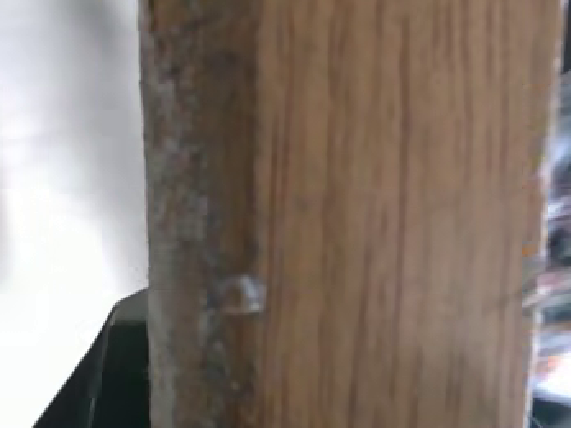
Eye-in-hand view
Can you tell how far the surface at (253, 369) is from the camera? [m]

0.053 m

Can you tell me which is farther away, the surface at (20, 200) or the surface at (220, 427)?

The surface at (20, 200)

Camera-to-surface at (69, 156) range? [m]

0.247 m

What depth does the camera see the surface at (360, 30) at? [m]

0.052 m

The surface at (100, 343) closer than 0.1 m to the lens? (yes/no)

Yes

